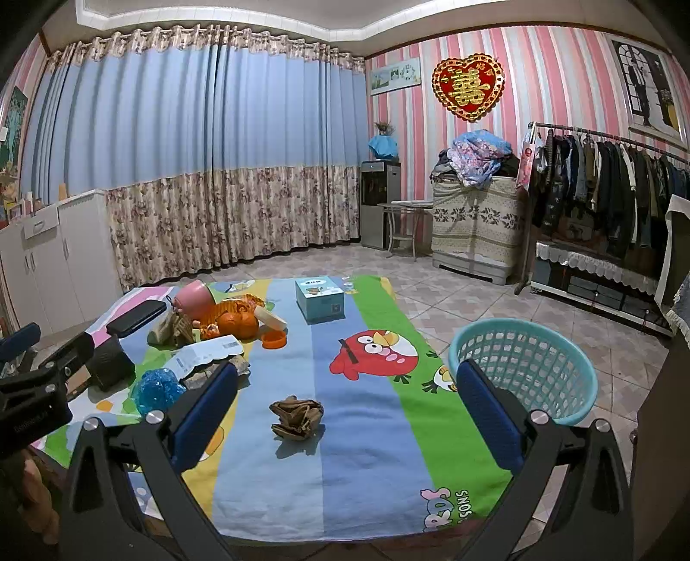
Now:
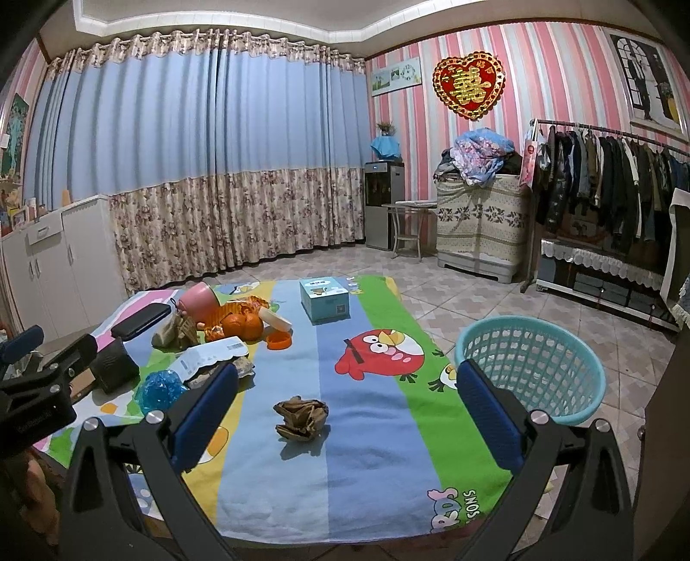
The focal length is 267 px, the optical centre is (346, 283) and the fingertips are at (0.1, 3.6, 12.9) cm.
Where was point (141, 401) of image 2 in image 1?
[137, 399]
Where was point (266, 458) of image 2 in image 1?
[262, 457]
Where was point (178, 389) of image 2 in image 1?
[174, 387]
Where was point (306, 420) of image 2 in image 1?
[302, 420]
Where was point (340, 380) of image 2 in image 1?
[335, 380]
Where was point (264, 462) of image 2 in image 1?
[260, 461]
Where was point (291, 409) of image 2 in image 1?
[287, 408]
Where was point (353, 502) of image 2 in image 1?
[348, 501]
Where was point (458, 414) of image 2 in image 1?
[452, 415]
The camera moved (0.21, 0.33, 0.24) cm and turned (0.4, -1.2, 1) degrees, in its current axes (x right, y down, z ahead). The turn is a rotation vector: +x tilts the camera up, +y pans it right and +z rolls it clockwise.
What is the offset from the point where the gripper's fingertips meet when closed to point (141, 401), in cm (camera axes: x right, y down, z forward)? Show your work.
Same point in image 1: (137, 399)
Lens distortion: too large to triangulate
Depth ≈ 21.0 cm
Right of the camera ≈ -22.9 cm
Down from the camera ≈ 13.3 cm
From the fingertips = (right, down, depth) - fingertips = (-22.9, 13.3, 21.0) - (0.1, 3.6, 12.9) = (-23.0, 9.7, 8.1) cm
If I closed now, would that point be between the fingertips? no
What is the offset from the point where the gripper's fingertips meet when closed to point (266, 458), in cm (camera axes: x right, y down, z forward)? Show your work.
Same point in image 1: (262, 457)
Lens distortion: too large to triangulate
Depth ≈ 19.8 cm
Right of the camera ≈ -7.3 cm
Down from the camera ≈ 16.1 cm
From the fingertips = (right, down, depth) - fingertips = (-7.3, 16.1, 19.8) - (0.1, 3.6, 12.9) = (-7.4, 12.5, 6.9) cm
If I closed now, would that point be between the fingertips? no
